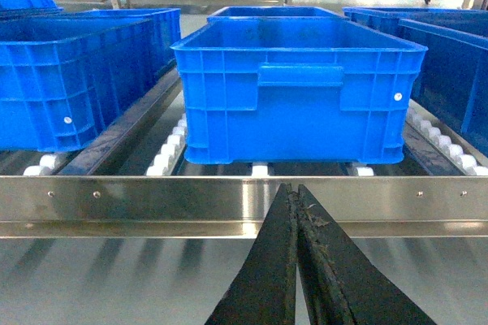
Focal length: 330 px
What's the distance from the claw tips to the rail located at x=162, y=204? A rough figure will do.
About 14 inches.
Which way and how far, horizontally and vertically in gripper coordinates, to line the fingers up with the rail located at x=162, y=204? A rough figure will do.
Left: 6 inches; down: 9 inches.
